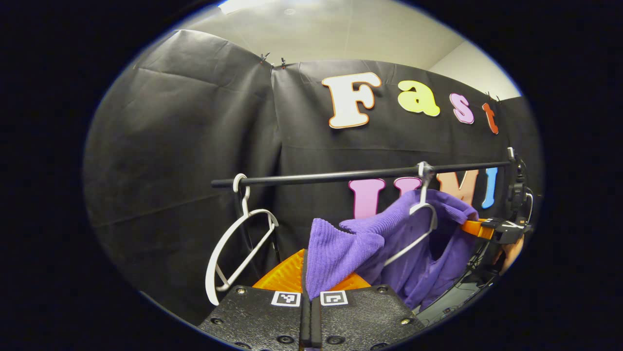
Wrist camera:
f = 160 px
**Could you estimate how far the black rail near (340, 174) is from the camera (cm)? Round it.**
In this image, the depth of the black rail near (340, 174) is roughly 24 cm.

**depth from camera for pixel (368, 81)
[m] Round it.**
Pixel (368, 81) sits 0.54 m from the camera.

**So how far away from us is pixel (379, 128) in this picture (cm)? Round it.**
Pixel (379, 128) is at a depth of 57 cm.

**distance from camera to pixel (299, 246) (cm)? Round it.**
In camera coordinates, pixel (299, 246) has a depth of 64 cm.

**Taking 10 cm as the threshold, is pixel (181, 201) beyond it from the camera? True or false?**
True.

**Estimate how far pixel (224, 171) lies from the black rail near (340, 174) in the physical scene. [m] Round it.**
Measured point to point, the black rail near (340, 174) and pixel (224, 171) are 0.32 m apart.

